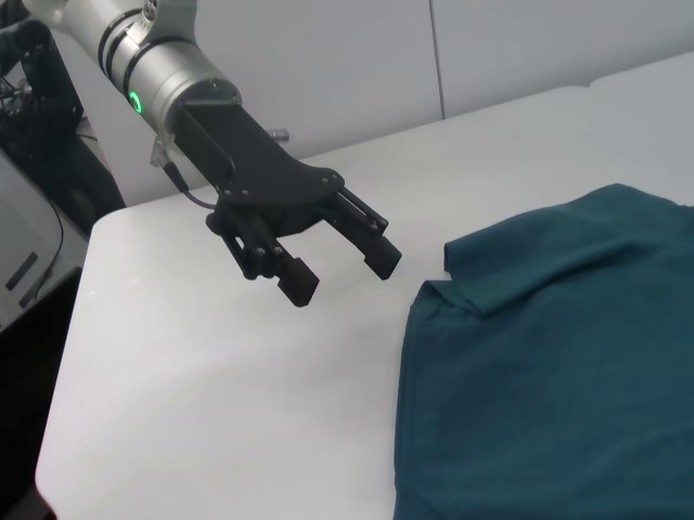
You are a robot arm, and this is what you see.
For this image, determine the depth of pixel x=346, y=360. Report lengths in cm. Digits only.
46.0

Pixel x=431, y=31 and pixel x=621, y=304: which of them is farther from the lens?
pixel x=431, y=31

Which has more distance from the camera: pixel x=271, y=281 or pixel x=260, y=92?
pixel x=260, y=92

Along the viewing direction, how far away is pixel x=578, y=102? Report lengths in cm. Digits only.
74.4

